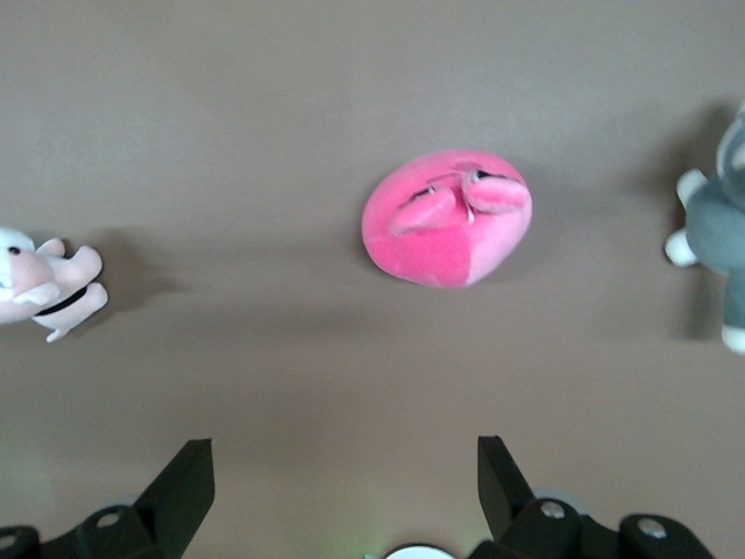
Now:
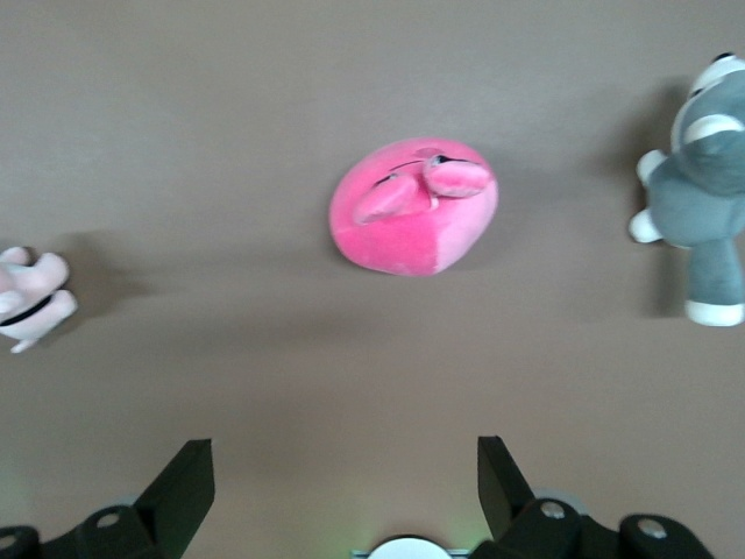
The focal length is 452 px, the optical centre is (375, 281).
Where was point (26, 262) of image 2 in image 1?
[62, 254]
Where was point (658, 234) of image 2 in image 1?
[695, 257]
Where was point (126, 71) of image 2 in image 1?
[168, 72]
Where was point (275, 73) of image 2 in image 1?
[314, 79]
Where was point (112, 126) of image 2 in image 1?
[151, 125]
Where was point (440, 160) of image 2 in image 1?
[479, 175]
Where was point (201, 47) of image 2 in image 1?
[243, 50]
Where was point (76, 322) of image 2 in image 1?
[106, 314]
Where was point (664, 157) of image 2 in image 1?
[705, 178]
